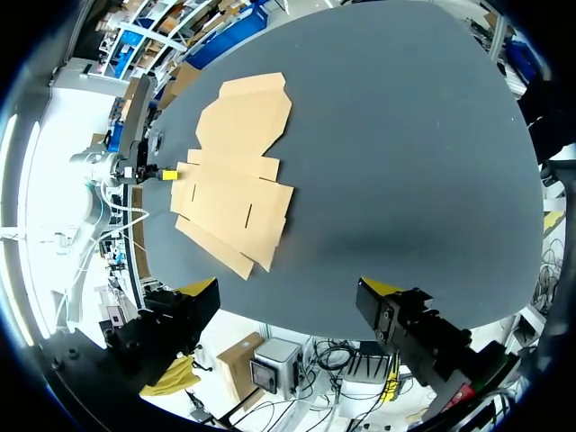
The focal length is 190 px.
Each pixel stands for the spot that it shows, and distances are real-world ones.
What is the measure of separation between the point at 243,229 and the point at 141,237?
1356 millimetres

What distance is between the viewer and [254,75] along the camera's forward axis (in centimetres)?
33.6

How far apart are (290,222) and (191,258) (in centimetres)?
30.7

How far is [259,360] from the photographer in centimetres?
89.3

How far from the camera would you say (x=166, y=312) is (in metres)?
0.058

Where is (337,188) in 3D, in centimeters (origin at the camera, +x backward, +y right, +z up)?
(-25.7, 6.7, 3.9)

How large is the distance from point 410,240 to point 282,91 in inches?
12.93

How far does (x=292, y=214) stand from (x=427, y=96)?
11.21 inches

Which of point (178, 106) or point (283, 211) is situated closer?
point (283, 211)

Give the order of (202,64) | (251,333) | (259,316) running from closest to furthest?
(259,316) < (251,333) < (202,64)

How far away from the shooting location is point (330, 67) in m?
0.253

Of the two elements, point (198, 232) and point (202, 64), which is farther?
point (202, 64)

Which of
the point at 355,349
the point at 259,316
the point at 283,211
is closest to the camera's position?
the point at 283,211

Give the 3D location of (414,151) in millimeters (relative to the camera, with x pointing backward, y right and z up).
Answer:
(-202, 165, 86)

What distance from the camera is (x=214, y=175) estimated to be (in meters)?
0.381

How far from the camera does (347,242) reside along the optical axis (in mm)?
250

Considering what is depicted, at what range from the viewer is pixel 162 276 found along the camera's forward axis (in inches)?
21.46

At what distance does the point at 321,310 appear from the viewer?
26.7cm

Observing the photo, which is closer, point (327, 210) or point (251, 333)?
point (327, 210)

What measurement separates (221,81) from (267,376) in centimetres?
140.4

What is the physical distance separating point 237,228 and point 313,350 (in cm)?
100.2

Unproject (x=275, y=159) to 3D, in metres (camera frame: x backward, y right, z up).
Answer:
(-0.304, -0.024, 0.094)

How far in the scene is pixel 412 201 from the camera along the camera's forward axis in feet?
0.679
